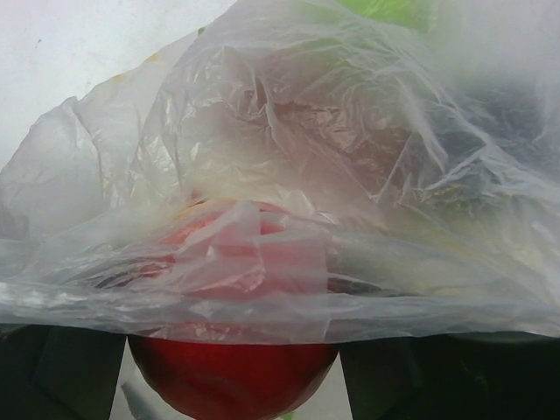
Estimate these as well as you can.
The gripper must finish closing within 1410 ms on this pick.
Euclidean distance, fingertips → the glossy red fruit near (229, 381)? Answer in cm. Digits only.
6.0
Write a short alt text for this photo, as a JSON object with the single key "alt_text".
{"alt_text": "A shiny red round object partly covered by a crinkled translucent plastic bag, with dark gripper fingers at the bottom edge"}
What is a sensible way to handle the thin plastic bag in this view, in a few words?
Pinch gently, avoid tearing it
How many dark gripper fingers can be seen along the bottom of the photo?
There are two dark gripper fingers.
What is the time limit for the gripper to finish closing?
The gripper must finish closing within 1410 ms.
